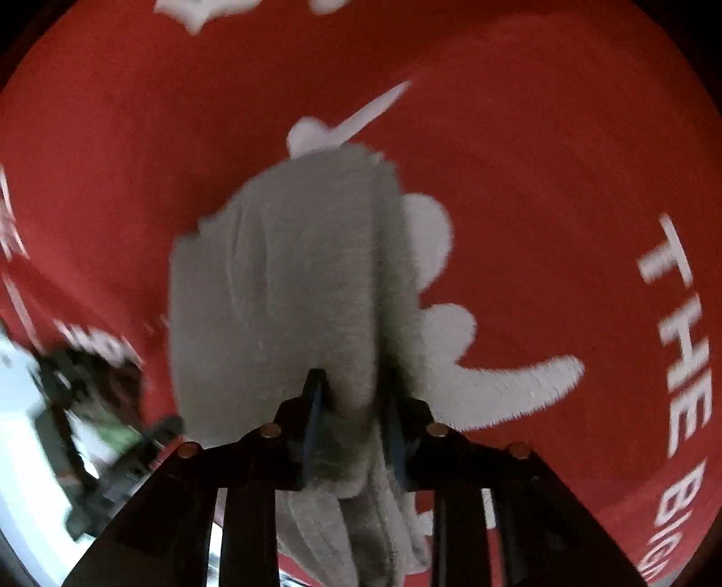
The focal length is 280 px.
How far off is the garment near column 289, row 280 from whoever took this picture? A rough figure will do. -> 14 cm
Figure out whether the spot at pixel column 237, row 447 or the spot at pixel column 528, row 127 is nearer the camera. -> The spot at pixel column 237, row 447
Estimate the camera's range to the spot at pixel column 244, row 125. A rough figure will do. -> 15 cm
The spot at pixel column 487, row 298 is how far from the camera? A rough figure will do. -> 11 cm
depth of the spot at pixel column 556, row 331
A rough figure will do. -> 9 cm
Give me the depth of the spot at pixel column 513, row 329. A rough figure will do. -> 10 cm
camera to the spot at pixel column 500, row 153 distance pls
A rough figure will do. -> 11 cm
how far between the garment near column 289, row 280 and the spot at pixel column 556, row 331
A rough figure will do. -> 13 cm
